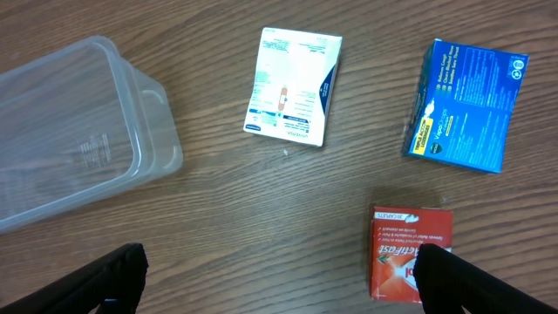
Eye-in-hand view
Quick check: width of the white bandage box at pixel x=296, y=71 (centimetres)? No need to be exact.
8
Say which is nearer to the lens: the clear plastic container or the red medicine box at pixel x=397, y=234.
red medicine box
